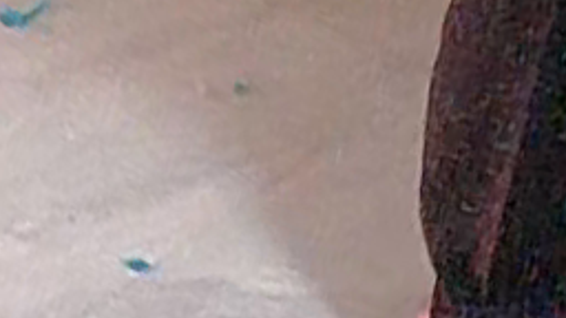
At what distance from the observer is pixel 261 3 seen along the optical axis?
1.066m

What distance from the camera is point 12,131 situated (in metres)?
0.943

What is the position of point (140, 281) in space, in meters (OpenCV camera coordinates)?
(-0.086, 0.074, 0.810)

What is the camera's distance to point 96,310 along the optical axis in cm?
80.1

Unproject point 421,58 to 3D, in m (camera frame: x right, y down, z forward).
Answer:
(0.097, -0.071, 0.970)

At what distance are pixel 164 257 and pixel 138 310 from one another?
39 mm

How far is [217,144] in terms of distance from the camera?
3.005ft

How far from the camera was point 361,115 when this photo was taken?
1.016 meters

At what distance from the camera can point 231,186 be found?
33.80 inches

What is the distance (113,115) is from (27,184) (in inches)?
3.32

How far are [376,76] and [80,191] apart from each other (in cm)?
24.8

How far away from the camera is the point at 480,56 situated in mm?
607

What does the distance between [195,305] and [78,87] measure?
0.803 ft

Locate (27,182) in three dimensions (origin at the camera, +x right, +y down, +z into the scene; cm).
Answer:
(-17.0, 1.6, 89.0)

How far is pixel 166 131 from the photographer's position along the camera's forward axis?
92.9cm

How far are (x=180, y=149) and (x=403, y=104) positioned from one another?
18.3 cm

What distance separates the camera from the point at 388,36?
974mm
